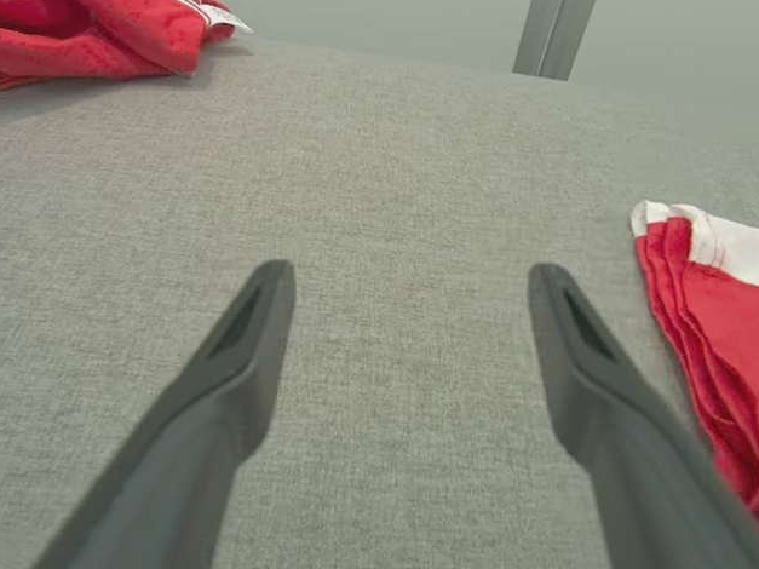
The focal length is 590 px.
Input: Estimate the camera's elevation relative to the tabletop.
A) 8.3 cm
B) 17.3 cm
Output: B) 17.3 cm
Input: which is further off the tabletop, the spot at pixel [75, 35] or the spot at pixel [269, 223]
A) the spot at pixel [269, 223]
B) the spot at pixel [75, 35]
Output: B) the spot at pixel [75, 35]
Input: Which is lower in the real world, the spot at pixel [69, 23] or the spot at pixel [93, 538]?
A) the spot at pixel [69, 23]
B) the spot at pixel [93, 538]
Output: A) the spot at pixel [69, 23]
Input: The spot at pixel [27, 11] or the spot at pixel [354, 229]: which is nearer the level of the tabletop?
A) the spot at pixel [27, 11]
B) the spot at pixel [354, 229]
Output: B) the spot at pixel [354, 229]
